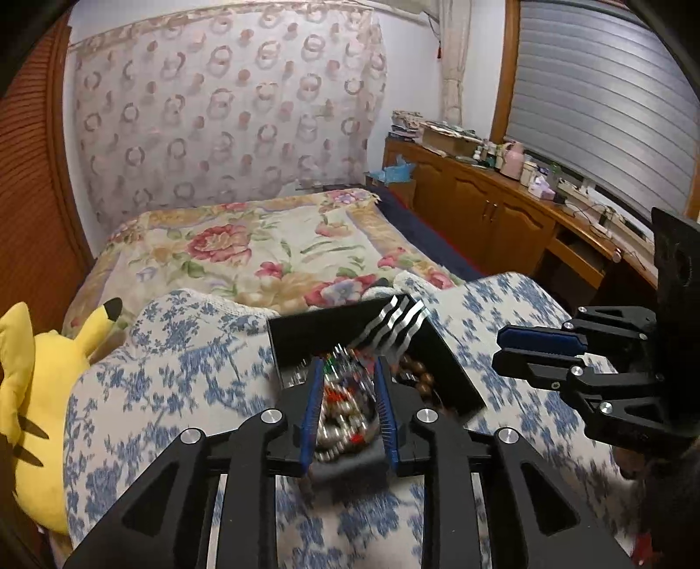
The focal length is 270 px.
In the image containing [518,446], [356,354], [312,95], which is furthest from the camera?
[312,95]

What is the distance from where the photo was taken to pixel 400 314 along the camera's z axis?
0.23 metres

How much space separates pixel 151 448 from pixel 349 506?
16.9 cm

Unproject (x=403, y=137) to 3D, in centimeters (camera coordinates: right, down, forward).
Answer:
(42.5, -127.0, 183.2)

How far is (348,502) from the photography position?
0.15m

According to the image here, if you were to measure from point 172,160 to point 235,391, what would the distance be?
6.172ft

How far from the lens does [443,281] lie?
0.83 metres

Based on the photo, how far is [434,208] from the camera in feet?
5.55

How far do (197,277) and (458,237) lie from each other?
4.787 ft

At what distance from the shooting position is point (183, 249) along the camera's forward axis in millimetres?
863

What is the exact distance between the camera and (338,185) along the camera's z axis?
2006 millimetres

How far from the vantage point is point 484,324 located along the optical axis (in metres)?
0.30

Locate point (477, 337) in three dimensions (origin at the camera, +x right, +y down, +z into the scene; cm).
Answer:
(14.7, 4.5, 28.6)

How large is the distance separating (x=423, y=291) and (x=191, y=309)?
0.63 meters

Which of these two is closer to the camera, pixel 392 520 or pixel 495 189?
pixel 392 520

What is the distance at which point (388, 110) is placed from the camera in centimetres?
179.6

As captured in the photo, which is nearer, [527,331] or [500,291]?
[527,331]

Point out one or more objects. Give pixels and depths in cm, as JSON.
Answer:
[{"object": "blue-flowered cloth", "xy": [175, 385], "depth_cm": 20.5}, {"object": "black jewelry box", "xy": [442, 355], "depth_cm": 20.4}]
